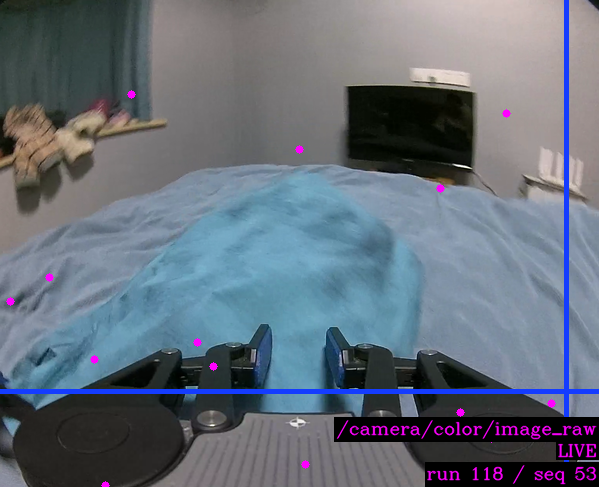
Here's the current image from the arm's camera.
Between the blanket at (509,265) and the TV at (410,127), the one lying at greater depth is the TV.
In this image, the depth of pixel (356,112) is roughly 1.72 meters.
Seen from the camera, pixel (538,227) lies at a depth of 0.57 meters.
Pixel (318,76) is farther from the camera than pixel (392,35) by 0.40 meters.
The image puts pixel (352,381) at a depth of 0.09 meters.
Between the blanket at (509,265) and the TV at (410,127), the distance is 1.43 meters.
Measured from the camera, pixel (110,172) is 1.51 meters away.
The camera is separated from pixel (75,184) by 1.31 meters.
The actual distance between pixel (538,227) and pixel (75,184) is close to 2.11 meters.
